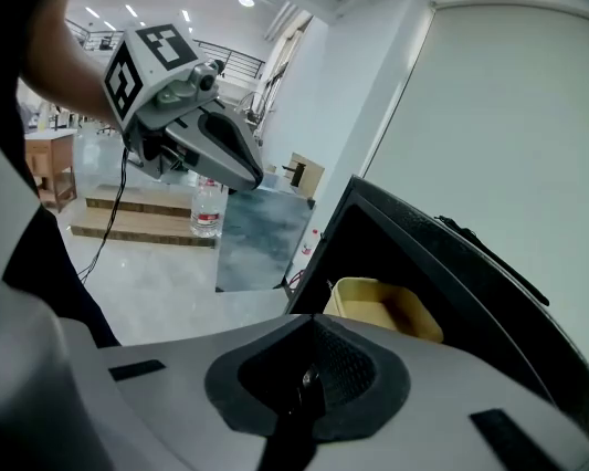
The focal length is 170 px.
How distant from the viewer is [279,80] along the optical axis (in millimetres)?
3338

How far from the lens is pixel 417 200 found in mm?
720

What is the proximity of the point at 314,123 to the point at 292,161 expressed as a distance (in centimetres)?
38.4

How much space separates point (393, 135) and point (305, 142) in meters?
0.711

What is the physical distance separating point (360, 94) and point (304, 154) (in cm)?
62.6

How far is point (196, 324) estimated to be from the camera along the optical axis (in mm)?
925

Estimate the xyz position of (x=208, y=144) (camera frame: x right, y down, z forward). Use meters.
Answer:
(-0.084, -0.086, 0.142)

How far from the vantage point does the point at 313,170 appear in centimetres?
107.9

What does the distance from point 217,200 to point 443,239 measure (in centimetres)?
150.7

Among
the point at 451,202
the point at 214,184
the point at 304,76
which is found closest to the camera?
the point at 451,202

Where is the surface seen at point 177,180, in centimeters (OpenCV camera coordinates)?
(-147.9, -67.2, 184.8)

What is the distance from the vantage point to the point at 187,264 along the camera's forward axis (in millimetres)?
1269

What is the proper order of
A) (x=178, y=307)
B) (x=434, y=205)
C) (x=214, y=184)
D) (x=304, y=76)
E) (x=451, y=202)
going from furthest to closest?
(x=304, y=76) → (x=214, y=184) → (x=178, y=307) → (x=434, y=205) → (x=451, y=202)

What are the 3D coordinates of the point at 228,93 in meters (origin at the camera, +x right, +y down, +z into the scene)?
(-2.468, -4.988, 4.719)

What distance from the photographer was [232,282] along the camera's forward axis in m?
1.174

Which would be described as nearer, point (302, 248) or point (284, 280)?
point (302, 248)

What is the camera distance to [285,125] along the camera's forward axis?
5.679 ft

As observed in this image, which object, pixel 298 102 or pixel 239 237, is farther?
pixel 298 102

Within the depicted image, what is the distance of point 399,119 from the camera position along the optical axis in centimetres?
76.4

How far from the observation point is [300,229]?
1.114 metres

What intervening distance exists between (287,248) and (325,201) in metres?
0.412

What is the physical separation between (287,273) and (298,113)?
1.534 m

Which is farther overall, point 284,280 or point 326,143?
point 284,280
